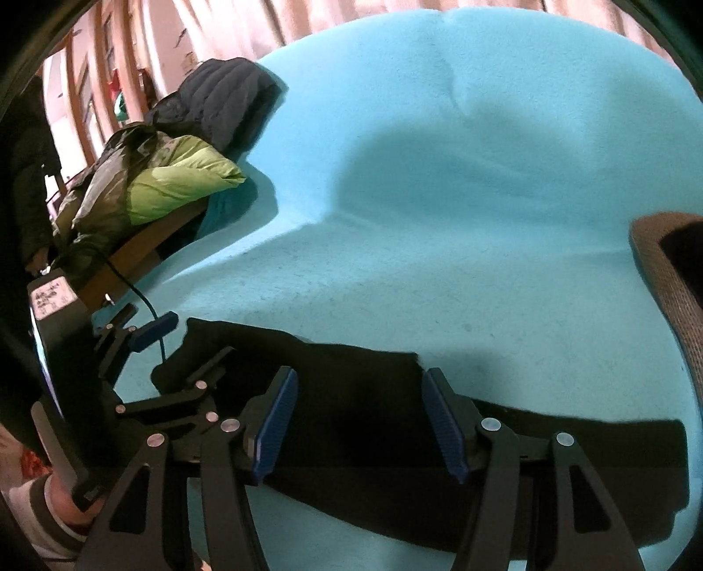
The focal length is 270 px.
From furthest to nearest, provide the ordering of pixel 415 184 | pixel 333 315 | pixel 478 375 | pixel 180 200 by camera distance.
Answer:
pixel 180 200 > pixel 415 184 > pixel 333 315 > pixel 478 375

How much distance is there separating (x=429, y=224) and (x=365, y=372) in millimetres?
352

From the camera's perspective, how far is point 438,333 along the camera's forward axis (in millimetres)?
288

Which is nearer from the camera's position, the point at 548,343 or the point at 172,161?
the point at 548,343

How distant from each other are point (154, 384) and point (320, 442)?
222mm

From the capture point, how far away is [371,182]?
1.678 feet

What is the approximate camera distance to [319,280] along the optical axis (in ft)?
1.323

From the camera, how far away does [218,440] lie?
0.067m

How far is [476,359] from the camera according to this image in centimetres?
25.2

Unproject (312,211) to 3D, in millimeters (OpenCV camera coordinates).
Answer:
(-104, -214, 611)

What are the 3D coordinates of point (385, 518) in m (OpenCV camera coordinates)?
(0.020, 0.154, 0.147)

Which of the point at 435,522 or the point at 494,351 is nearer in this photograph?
the point at 435,522

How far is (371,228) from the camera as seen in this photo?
515mm

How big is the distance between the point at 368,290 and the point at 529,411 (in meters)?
0.248

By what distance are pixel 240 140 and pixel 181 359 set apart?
582mm

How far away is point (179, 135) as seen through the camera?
58.7 cm

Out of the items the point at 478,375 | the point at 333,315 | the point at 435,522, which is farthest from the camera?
the point at 333,315

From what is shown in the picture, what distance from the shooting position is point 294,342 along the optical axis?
264mm

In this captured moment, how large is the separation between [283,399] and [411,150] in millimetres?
489

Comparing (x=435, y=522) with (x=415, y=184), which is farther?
(x=415, y=184)

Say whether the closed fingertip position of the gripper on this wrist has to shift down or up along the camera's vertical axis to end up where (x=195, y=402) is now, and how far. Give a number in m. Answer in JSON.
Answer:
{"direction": "down", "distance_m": 0.029}

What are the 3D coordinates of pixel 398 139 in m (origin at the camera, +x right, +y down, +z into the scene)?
(0.079, -0.307, 0.442)

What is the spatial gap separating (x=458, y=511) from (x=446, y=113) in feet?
1.797

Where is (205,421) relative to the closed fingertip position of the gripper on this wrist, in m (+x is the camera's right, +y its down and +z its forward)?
(-0.093, 0.037, 0.006)

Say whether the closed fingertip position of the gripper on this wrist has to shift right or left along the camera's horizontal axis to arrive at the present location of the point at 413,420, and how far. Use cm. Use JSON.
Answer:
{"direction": "right", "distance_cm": 4.4}

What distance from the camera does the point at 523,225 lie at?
16.14 inches

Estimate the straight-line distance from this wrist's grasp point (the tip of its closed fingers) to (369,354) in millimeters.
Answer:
129
